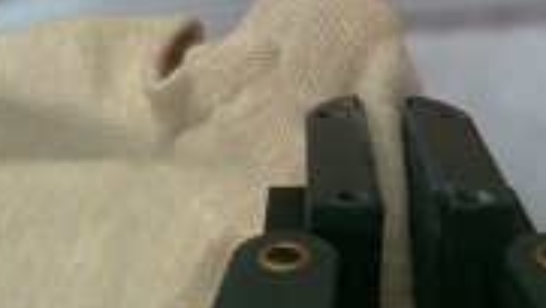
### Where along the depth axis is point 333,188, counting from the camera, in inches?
Around 3.1 in.

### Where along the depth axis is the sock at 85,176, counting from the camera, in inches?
Around 6.4 in.

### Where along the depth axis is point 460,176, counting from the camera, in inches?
Around 3.1 in.

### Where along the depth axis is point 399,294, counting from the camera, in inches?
Around 3.6 in.

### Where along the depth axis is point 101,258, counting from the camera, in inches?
Around 5.3 in.

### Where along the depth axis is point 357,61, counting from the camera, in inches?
Around 4.1 in.

